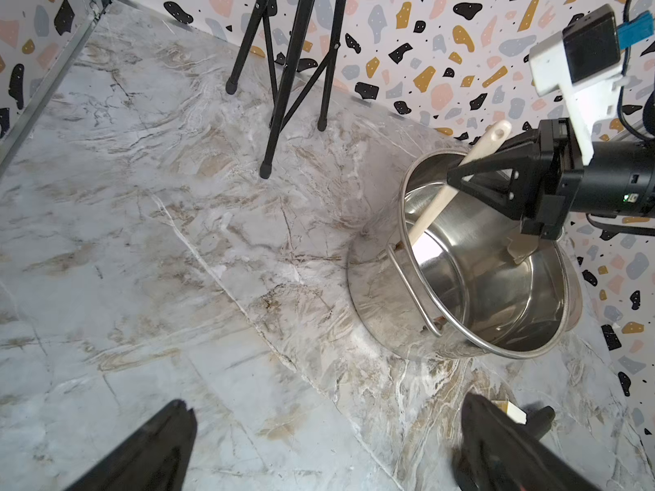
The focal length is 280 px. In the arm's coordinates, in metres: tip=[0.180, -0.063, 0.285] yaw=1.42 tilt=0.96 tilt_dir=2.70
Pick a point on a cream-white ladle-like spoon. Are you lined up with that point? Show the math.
Cream-white ladle-like spoon: pixel (436, 207)
Where the gripper would land, going straight down: (242, 398)
Offset right in the image ≈ 0.182 m
Offset up in the image ≈ 0.189 m
Image right, in the arm's axes = (cos(yaw), sin(yaw)) = (cos(1.42), sin(1.42)) = (0.150, 0.989)
Image up, in the arm's axes = (-sin(yaw), cos(yaw)) = (-0.989, 0.150)
Move = offset right · image right + offset up · image up = 0.182 · (0.150, 0.989) + 0.189 · (-0.989, 0.150) = (-0.160, 0.208) m
Target = tip + move = (0.180, -0.063) + (-0.160, 0.208) = (0.020, 0.145) m
Distance to move = √((-0.160)² + 0.208²) = 0.262 m
Lined up (within 0.02 m)? 0.262 ≥ 0.02, so no
